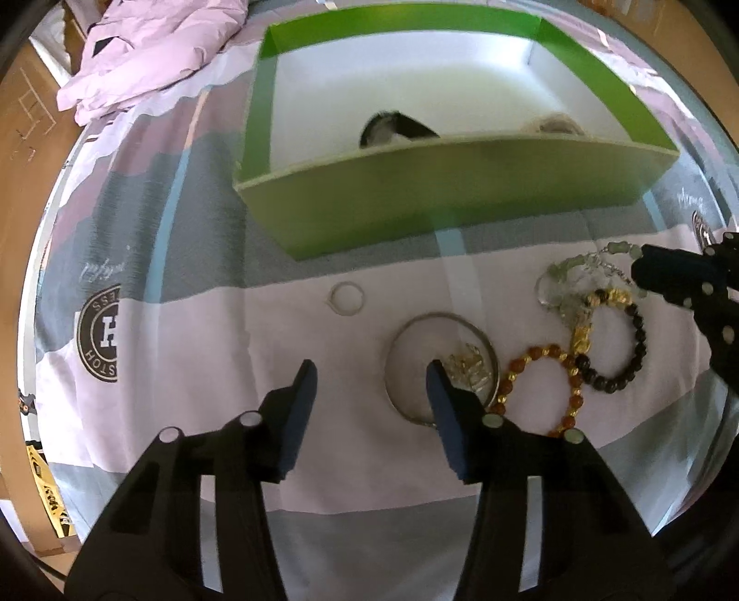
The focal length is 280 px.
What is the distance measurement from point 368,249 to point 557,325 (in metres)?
0.120

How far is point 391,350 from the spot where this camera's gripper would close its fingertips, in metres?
0.018

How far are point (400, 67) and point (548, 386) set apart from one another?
29.4 centimetres

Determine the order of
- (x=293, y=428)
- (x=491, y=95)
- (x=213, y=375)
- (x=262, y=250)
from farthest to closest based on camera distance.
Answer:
(x=491, y=95) > (x=262, y=250) > (x=213, y=375) > (x=293, y=428)

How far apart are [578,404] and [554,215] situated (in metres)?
0.121

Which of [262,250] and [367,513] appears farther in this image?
[262,250]

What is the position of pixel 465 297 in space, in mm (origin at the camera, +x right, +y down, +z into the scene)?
(52, 2, 147)

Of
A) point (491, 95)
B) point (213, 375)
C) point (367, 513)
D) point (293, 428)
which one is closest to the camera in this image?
point (293, 428)

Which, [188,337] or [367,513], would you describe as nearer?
[367,513]

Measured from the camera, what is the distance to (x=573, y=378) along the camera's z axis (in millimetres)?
126

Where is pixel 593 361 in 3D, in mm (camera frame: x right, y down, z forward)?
(134, 40, 128)

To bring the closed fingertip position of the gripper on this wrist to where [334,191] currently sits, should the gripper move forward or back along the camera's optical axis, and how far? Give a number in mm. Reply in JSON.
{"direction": "back", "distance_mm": 22}

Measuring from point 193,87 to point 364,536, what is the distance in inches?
19.90

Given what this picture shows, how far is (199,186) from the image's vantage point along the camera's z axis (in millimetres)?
189

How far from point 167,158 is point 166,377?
0.690 feet

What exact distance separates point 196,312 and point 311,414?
0.098 metres

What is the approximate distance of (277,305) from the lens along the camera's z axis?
0.511 ft

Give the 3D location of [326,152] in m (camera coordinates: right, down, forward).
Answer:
(-0.030, -0.101, 0.184)

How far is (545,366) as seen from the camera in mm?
132

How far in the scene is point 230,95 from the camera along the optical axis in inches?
9.03

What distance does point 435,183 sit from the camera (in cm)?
11.4

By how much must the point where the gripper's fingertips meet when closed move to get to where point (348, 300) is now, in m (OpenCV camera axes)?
(-0.011, -0.031, 0.023)

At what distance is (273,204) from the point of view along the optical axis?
0.107m

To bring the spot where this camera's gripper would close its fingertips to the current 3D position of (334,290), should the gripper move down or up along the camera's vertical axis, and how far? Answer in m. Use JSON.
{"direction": "up", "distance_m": 0.037}

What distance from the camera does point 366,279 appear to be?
0.156m

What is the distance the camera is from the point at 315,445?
132mm

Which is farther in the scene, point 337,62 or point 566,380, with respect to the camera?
point 337,62
